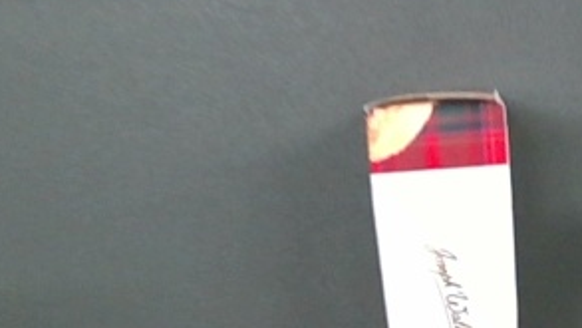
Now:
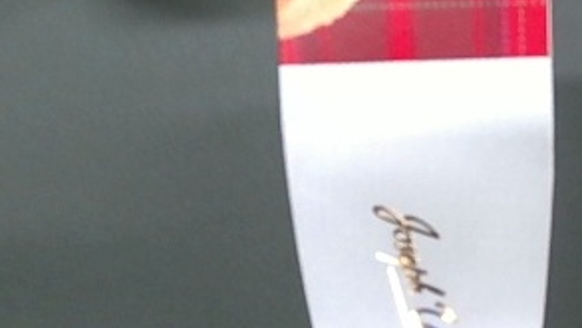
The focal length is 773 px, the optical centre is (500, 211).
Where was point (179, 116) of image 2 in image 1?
[90, 89]
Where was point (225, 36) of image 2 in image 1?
out of view
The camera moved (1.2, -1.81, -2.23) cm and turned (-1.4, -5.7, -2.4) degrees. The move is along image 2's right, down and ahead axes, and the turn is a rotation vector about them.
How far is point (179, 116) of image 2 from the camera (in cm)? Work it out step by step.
Same point in image 1: (90, 89)
Lens distortion: small
With the camera's turn undone = (90, 89) rotated by (1.4, 5.7, 2.4) degrees = (188, 61)
Disparity in y = 61 - 116 = -55 px
Pixels from centre = 61 - 211 = -150 px
Depth = (focal length * move down - pixels from centre * move ahead) / disparity = (773 * (-1.81) - (-150) * (-2.23)) / (-55) = (-1399.13 - 334.5) / (-55) = -1733.63 / (-55) = 31.5 cm
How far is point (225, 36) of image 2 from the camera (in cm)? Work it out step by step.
Same point in image 1: out of view, so can't triangulate
Estimated depth ≈ 30.0 cm
